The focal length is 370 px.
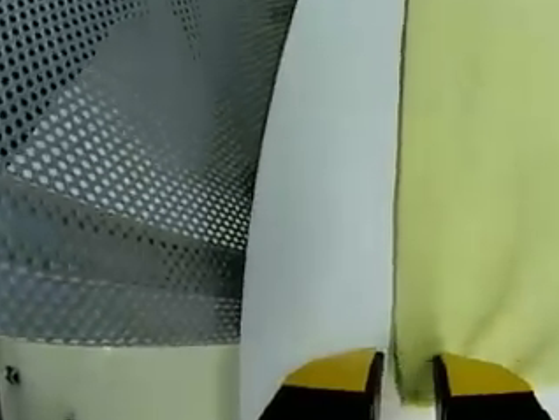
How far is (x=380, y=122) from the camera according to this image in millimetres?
144

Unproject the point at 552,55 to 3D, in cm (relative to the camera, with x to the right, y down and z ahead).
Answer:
(12.6, -7.5, 13.1)

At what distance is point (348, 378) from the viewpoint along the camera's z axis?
10.2 cm

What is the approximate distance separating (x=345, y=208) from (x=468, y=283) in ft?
0.180

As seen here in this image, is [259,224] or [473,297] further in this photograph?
[259,224]

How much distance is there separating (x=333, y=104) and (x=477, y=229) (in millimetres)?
77

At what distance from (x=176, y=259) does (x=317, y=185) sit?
2.41 inches

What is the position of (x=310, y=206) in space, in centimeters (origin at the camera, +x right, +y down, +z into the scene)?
(1.2, -0.1, 14.3)

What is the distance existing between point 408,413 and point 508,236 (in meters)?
0.079

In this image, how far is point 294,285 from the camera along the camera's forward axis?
0.138 meters

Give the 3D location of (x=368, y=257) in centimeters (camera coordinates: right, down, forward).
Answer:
(3.2, 1.8, 13.5)

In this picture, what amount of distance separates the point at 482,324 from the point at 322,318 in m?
0.060

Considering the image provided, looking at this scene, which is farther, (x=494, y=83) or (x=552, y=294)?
(x=494, y=83)

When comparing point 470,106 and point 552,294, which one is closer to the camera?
point 552,294

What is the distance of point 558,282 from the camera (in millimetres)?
113

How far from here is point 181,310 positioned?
12.8 centimetres

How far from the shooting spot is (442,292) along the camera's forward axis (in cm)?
12.6

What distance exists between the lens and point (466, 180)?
5.17 inches

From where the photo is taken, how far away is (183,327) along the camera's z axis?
127 mm

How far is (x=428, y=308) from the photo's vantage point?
0.126m

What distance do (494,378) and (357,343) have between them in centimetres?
5.6
